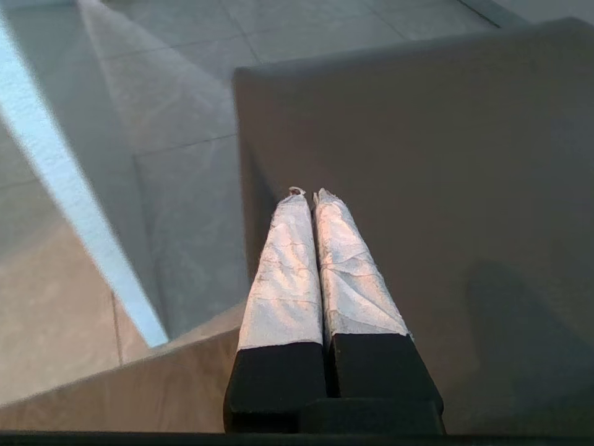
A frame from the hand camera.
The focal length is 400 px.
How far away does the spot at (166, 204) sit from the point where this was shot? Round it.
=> Estimated at 1.04 metres.
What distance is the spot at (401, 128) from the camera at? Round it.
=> It's about 0.36 metres away.
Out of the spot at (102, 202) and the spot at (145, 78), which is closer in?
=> The spot at (102, 202).
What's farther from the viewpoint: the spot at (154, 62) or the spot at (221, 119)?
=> The spot at (154, 62) is farther.
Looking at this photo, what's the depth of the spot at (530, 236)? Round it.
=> 0.29 metres from the camera.
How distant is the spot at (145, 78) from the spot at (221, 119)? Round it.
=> roughly 0.38 metres
